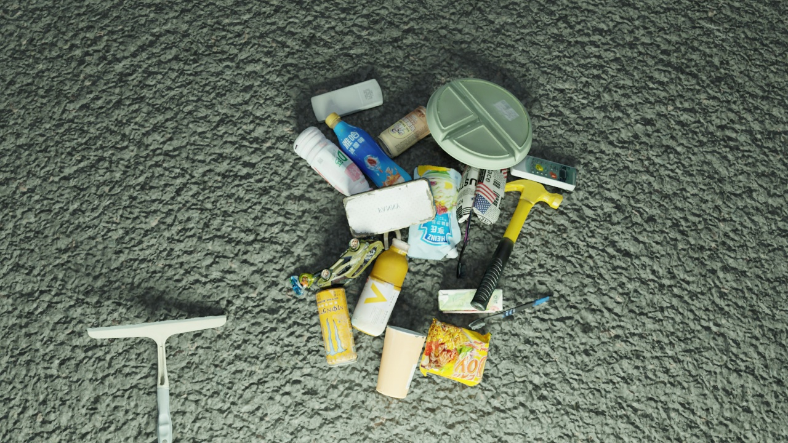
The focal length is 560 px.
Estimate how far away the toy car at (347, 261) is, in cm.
109.0
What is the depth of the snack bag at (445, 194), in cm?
114.3
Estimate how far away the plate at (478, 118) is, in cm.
114.7
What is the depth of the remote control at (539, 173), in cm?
116.2
